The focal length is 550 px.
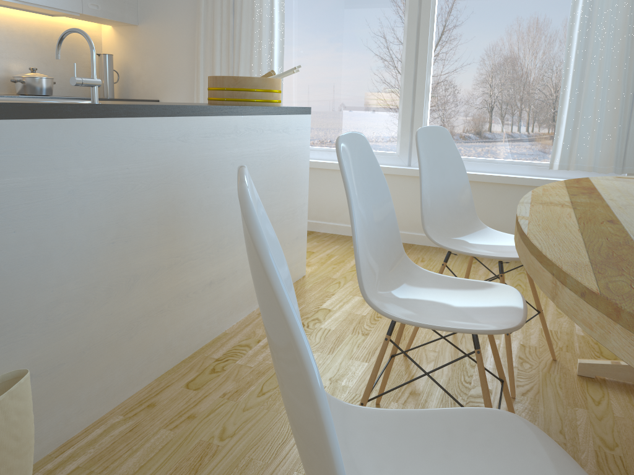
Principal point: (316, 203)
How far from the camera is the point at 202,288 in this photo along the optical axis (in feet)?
7.03

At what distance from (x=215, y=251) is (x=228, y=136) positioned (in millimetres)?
465

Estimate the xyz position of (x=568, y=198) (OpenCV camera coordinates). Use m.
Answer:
(0.73, -0.01, 1.60)

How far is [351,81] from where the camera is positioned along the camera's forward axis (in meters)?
4.02

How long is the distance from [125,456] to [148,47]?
146 inches

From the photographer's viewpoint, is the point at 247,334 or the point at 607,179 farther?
the point at 247,334

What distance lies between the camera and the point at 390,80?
3.92 metres

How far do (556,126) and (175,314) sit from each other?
2629mm

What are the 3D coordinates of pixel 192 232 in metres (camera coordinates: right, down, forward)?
(-0.46, 0.11, 2.04)

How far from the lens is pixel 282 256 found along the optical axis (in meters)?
0.79

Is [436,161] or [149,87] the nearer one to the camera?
[436,161]

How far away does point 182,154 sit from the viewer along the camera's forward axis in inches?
76.4

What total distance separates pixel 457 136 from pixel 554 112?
0.63m

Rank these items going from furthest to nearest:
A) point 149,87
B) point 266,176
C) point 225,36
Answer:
point 149,87, point 225,36, point 266,176

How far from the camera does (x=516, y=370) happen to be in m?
2.08

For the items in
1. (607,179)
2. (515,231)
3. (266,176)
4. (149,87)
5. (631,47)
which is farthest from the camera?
(149,87)

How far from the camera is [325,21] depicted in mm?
4026

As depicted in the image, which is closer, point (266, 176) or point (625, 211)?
point (625, 211)

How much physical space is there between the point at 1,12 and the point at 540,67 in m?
3.68

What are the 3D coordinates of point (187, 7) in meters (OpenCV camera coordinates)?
(-1.03, -1.55, 4.33)

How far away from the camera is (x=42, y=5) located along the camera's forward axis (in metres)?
3.69

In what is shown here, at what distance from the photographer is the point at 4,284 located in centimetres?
132

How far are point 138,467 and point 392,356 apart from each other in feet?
2.58
